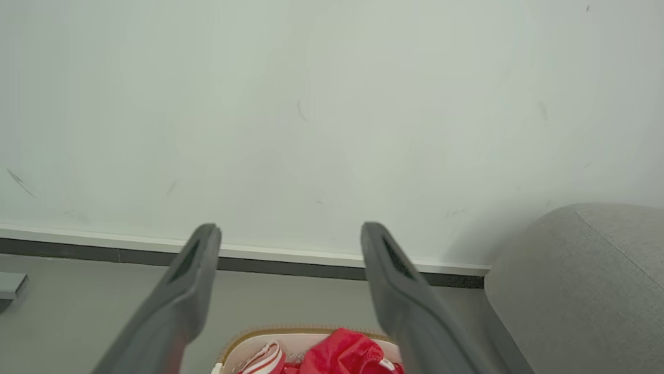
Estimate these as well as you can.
Q: what depth is the point at (170,248) at
I need it in centimeters.
A: approx. 66.1 cm
Q: Camera distance of the point at (50,146), in centimeters?
A: approx. 52.6 cm
Q: does the point at (383,128) sit further than 30 cm away from the lens
A: yes
